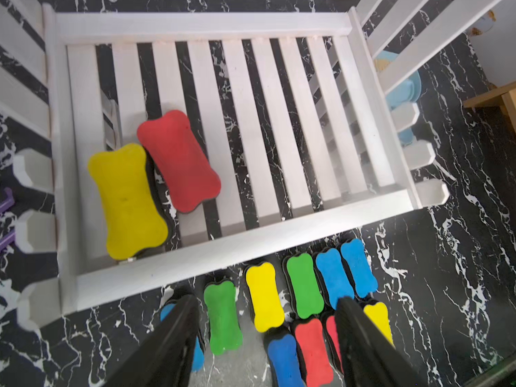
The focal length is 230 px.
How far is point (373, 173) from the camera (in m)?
0.23
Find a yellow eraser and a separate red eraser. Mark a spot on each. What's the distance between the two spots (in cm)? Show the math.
Yellow eraser: at (138, 230), depth ≈ 14.9 cm
Separate red eraser: at (165, 136), depth ≈ 16.4 cm
Offset in the image plane ≈ 6.1 cm
Depth offset = 16.4 - 14.9 = 1.5 cm
Total distance = sqrt(offset in the image plane^2 + depth offset^2) = sqrt(6.1^2 + 1.5^2) = 6.3 cm
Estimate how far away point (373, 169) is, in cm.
22.5
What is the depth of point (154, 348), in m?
0.06
